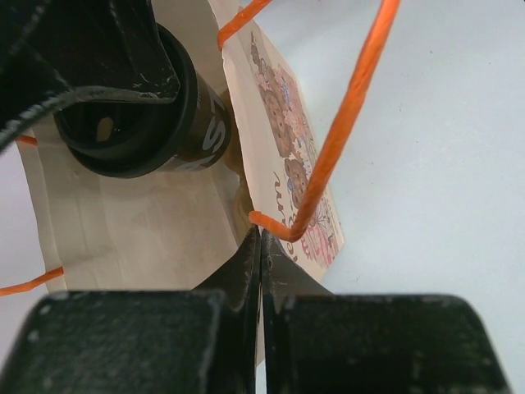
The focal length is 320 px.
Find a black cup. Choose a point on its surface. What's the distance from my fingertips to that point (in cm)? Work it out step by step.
Where the fingertips would meet: pixel (261, 237), depth ≈ 14.9 cm
Black cup: pixel (120, 139), depth ≈ 15.8 cm
Forward = object depth - fingertip depth = 15.8 - 14.9 = 0.9 cm
Right of the fingertips ≈ -7.0 cm
Down from the fingertips ≈ -4.7 cm
Distance = √(forward² + right² + down²) = √(0.9² + (-7.0)² + (-4.7)²) = 8.5 cm
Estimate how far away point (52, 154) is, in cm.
19.0
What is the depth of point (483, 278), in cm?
33.1
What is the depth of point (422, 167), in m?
0.346
